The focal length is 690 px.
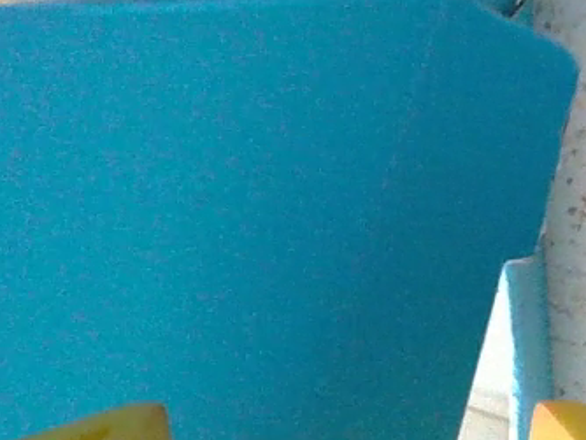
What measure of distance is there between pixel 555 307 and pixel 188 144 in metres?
0.10

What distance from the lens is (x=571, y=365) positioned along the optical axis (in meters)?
0.18

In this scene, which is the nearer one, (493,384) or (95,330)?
(95,330)

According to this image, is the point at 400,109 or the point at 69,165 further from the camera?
the point at 69,165

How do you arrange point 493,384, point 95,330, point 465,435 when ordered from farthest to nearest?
1. point 465,435
2. point 493,384
3. point 95,330

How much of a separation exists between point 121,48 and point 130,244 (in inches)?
2.23

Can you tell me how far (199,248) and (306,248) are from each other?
25mm

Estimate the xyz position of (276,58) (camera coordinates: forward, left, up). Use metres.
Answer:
(0.138, 0.003, 0.033)

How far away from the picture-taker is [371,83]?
0.12 metres

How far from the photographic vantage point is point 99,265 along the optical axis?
148mm

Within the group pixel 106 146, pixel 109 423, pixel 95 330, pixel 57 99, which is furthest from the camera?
pixel 57 99

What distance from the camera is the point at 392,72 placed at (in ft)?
0.39

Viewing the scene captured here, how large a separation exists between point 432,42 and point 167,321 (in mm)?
70

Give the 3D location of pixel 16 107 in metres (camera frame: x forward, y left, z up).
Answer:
(0.191, 0.075, 0.031)

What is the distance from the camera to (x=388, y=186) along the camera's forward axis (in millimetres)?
112

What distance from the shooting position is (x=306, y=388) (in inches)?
4.28

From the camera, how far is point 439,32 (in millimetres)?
116

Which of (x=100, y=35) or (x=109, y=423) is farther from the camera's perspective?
(x=100, y=35)

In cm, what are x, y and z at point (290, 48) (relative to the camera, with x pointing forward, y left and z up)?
(13.7, 0.0, 3.5)

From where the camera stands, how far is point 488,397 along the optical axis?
0.21 meters

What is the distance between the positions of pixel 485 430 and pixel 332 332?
0.445 ft

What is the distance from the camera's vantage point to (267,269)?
0.12m

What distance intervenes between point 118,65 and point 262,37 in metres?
0.05
